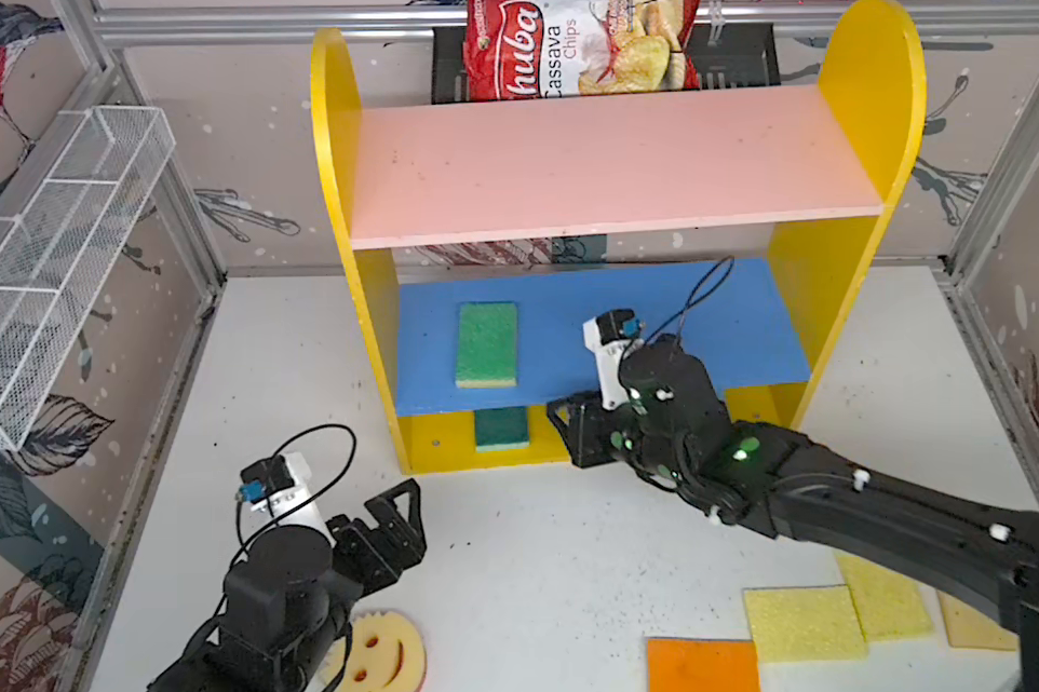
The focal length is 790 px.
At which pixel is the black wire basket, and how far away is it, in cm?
(730, 52), 95.0 cm
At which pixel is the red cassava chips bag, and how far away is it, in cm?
(524, 43), 88.3 cm
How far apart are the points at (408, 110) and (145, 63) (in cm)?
41.7
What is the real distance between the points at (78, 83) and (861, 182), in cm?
90.0
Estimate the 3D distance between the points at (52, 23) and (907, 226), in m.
1.177
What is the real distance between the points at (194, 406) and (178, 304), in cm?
22.5
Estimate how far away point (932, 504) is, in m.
0.523
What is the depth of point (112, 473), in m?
1.029
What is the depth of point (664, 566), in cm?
92.2
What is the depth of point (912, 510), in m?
0.526
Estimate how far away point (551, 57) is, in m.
0.893
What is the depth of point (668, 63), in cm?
89.2
